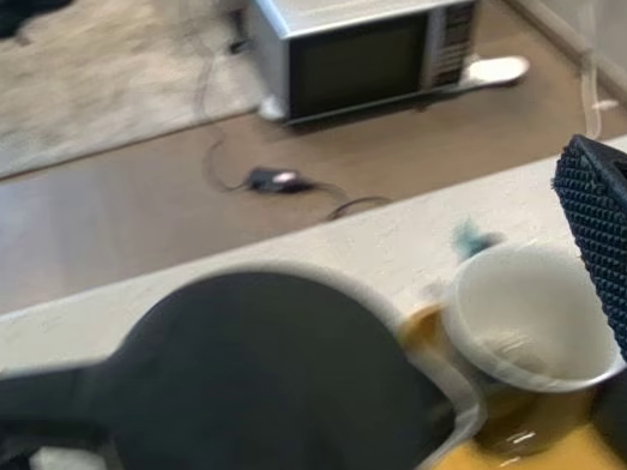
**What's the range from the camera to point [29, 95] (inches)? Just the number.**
80.9

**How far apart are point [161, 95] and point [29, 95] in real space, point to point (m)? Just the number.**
0.373

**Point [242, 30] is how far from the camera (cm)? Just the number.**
218.7

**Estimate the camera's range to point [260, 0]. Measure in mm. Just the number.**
1877

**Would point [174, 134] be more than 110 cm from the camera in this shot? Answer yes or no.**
yes

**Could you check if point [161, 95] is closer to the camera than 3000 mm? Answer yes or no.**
yes

